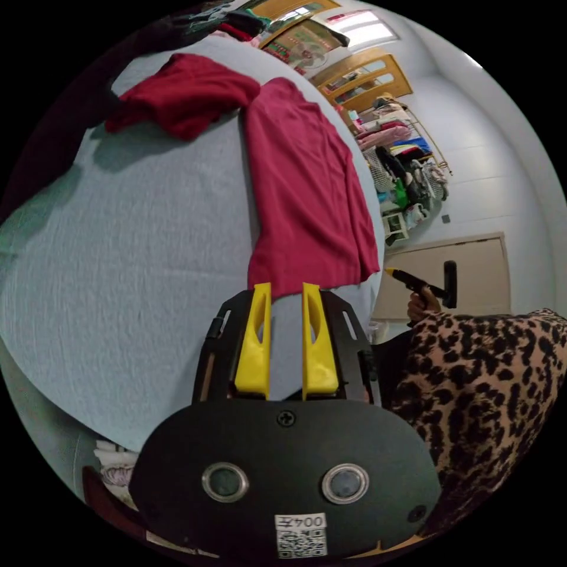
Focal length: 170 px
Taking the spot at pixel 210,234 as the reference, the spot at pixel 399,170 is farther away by 1.148 meters.
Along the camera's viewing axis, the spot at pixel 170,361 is 0.128 meters out.
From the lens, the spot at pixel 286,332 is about 0.229 meters away.
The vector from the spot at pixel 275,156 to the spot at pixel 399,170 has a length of 1.996 meters.
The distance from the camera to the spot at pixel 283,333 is 0.225 meters.
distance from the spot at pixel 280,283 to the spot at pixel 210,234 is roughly 0.106 meters
